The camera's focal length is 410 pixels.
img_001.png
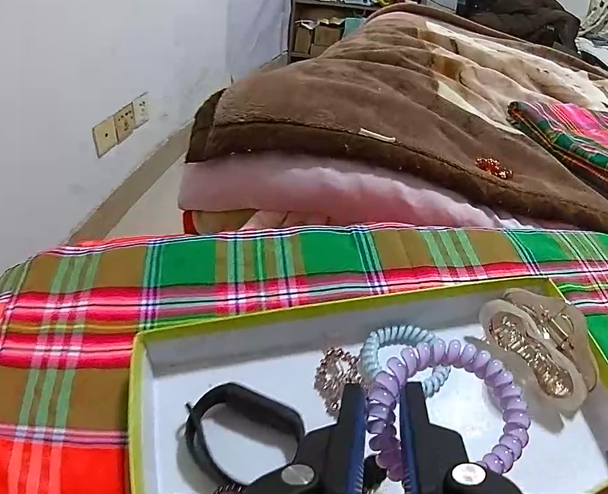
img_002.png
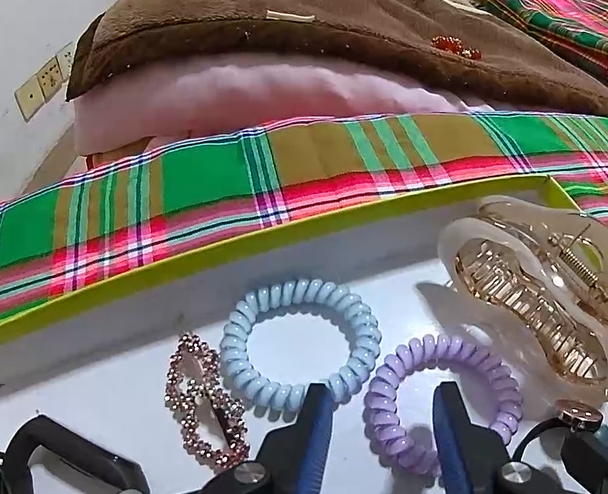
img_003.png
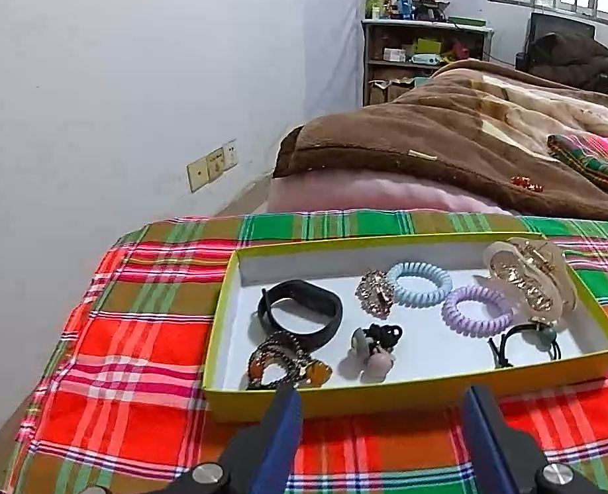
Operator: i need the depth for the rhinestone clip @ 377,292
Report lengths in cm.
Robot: Roughly 32.1 cm.
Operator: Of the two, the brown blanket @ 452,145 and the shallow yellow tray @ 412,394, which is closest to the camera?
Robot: Closer: the shallow yellow tray
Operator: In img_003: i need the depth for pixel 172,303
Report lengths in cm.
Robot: It's 34.1 cm away.
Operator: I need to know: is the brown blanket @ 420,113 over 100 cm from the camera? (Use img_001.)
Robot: No.
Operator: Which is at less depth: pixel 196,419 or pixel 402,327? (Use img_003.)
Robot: Pixel 196,419, it seems.
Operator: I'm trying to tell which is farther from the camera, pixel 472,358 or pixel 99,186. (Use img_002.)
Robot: Pixel 99,186 is more distant.
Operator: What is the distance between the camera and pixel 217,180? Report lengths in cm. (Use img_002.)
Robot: It's about 20.0 cm away.
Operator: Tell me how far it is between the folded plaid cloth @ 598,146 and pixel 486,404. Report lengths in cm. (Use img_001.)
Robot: Close to 60.7 cm.
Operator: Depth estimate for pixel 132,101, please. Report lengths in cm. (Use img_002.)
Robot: 31.9 cm or so.
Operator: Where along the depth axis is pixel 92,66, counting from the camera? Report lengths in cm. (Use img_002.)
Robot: It's roughly 31.4 cm from the lens.
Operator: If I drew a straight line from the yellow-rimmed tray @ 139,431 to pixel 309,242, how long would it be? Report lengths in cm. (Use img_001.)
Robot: Around 18.9 cm, point to point.
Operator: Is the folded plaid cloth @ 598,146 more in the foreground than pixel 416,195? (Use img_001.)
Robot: No.
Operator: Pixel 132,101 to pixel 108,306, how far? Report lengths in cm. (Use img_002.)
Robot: It's about 24.9 cm.
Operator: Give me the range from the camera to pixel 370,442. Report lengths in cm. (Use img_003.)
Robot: I'd say 21.5 cm.
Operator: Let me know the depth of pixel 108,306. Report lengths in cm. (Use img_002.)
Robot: Roughly 13.5 cm.
